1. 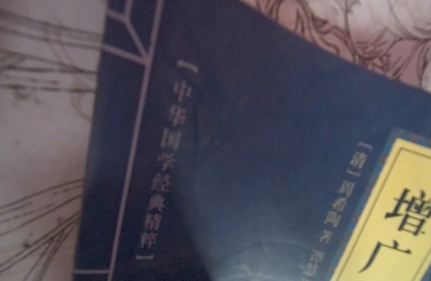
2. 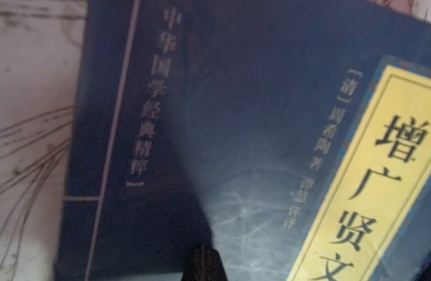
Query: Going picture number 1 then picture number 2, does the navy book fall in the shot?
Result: No
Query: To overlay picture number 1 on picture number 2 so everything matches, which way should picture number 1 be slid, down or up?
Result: Up
